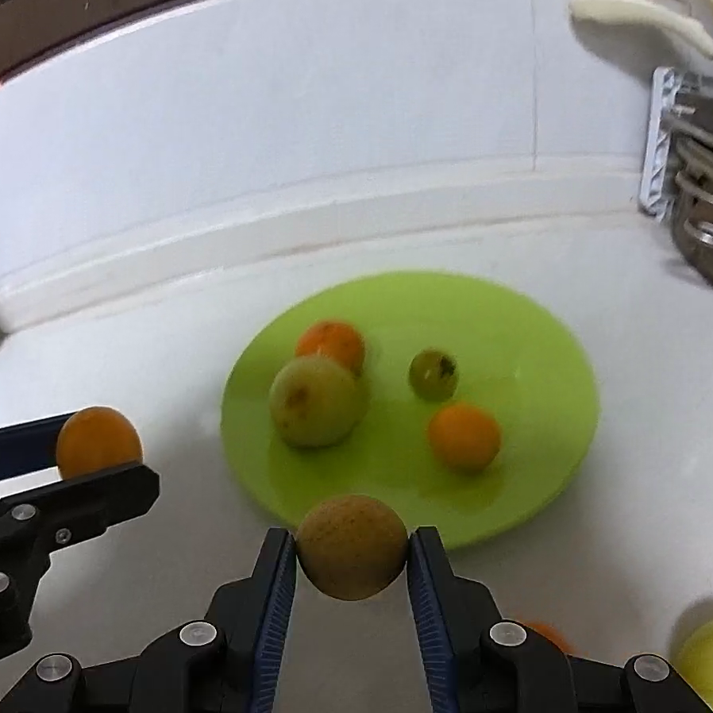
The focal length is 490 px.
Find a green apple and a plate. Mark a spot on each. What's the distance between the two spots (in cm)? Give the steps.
Green apple: at (314, 395), depth ≈ 24.3 cm
Plate: at (522, 367), depth ≈ 28.8 cm
Difference across the image ≈ 12.5 cm
Depth difference = 28.8 - 24.3 = 4.5 cm
Total distance = √(difference across the image² + depth difference²) = √(12.5² + 4.5²) = 13.3 cm
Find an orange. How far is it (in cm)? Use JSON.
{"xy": [94, 438], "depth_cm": 14.1}
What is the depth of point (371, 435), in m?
0.27
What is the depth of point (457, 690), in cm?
6.9
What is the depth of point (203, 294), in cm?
41.3
